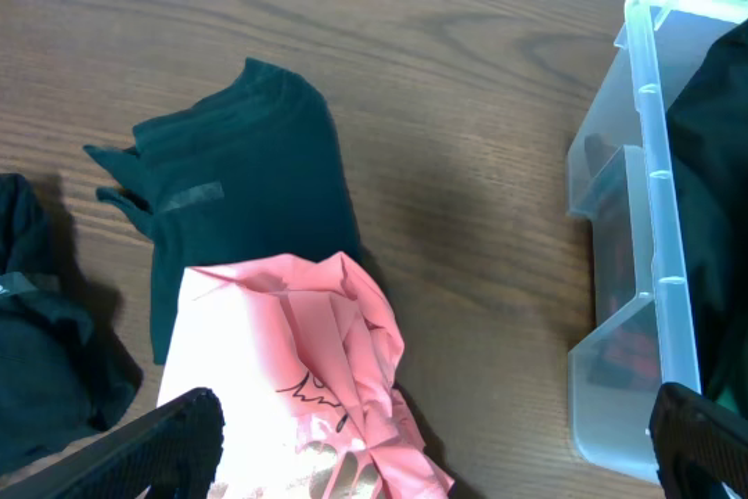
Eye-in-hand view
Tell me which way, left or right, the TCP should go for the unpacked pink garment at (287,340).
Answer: Left.
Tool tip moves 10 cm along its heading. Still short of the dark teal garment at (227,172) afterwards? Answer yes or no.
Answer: Yes.
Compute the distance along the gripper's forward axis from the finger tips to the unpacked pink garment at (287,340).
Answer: 10.2 cm.
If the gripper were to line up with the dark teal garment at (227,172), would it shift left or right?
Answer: Left.
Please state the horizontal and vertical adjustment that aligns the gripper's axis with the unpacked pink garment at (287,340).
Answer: 6.6 cm left, 6.0 cm down.
